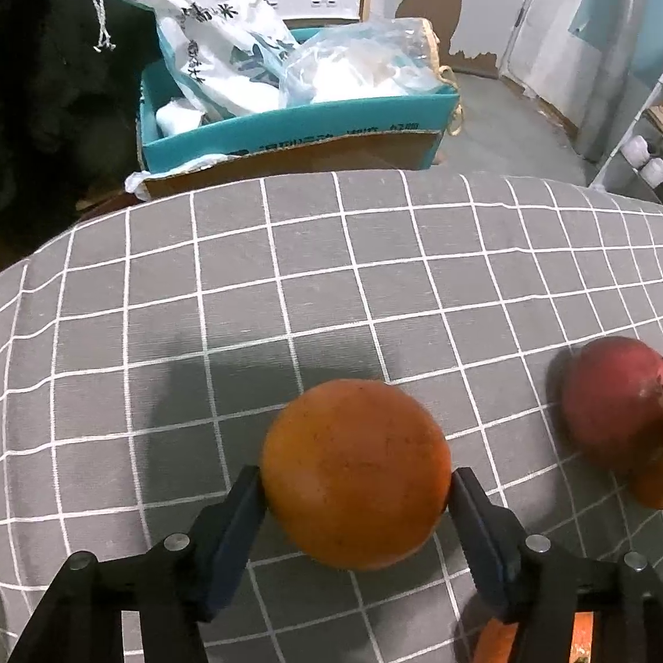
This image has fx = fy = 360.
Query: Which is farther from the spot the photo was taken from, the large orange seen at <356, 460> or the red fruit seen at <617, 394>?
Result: The red fruit is farther.
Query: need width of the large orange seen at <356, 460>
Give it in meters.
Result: I'd estimate 0.058 m.
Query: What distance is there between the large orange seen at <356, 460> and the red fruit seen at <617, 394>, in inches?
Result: Roughly 5.1 in in a straight line.
